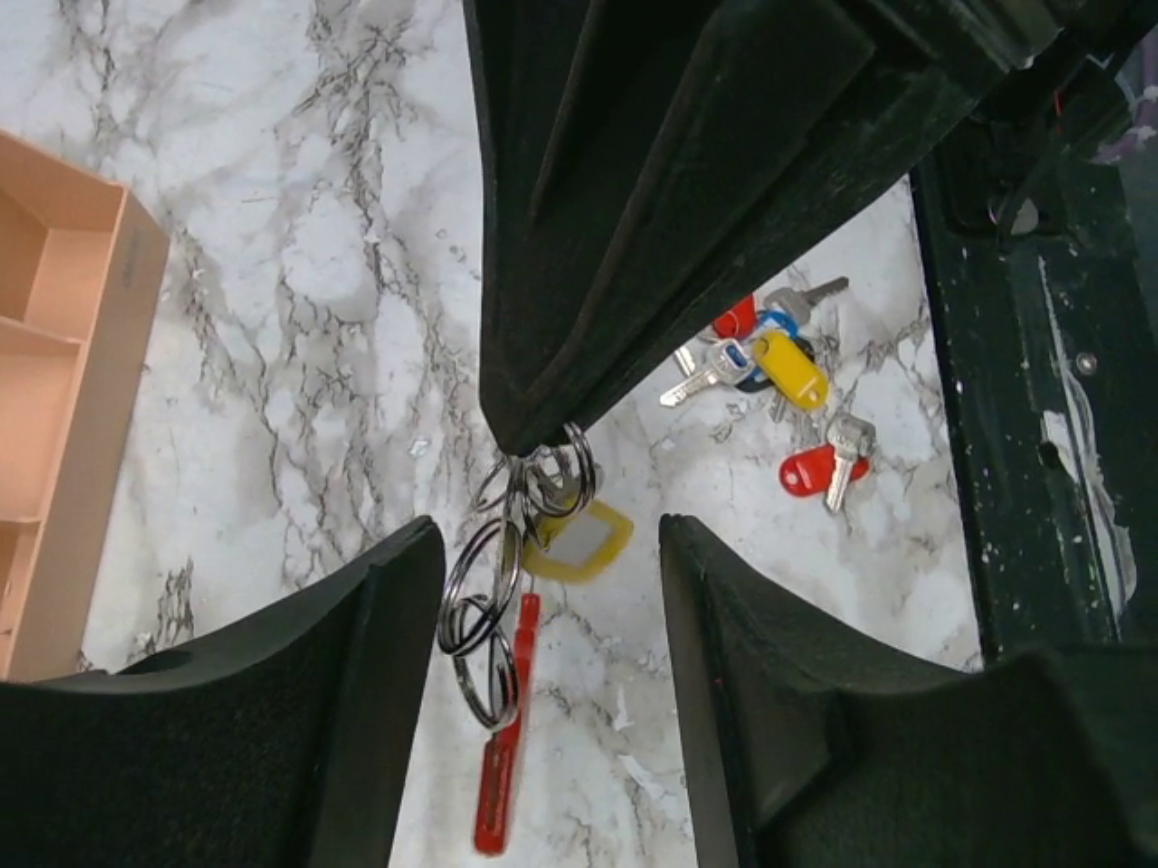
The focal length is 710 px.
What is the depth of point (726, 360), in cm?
36.9
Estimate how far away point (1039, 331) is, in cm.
39.6
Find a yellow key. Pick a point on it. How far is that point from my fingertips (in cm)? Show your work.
Where the fingertips would meet: pixel (551, 532), depth ≈ 14.9 cm
Yellow key: pixel (782, 360), depth ≈ 36.6 cm
Forward = object depth - fingertip depth = 36.6 - 14.9 = 21.7 cm
Right of the fingertips ≈ 10.9 cm
Down from the fingertips ≈ -6.1 cm
Straight-line distance = sqrt(forward^2 + right^2 + down^2) = sqrt(21.7^2 + 10.9^2 + (-6.1)^2) = 25.0 cm
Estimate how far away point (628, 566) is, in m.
0.34
